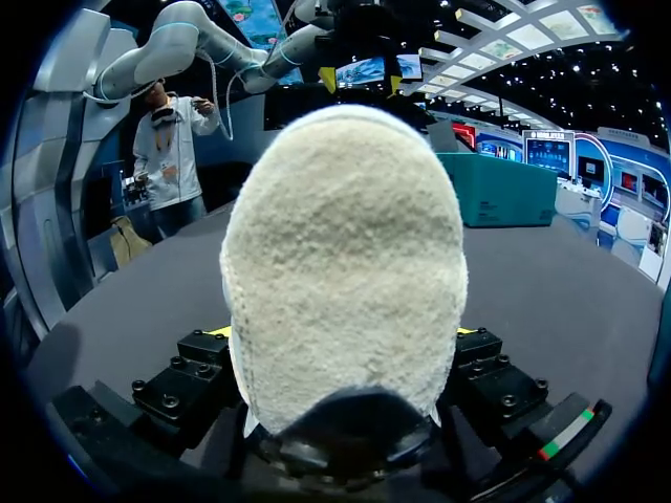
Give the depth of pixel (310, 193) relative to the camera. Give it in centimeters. 4.3 centimeters
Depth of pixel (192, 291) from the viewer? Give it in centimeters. 19.3 centimeters
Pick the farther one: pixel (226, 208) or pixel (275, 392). Pixel (226, 208)
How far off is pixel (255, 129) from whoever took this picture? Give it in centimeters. 224.6 centimeters
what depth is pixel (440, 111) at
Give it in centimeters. 483.9 centimeters
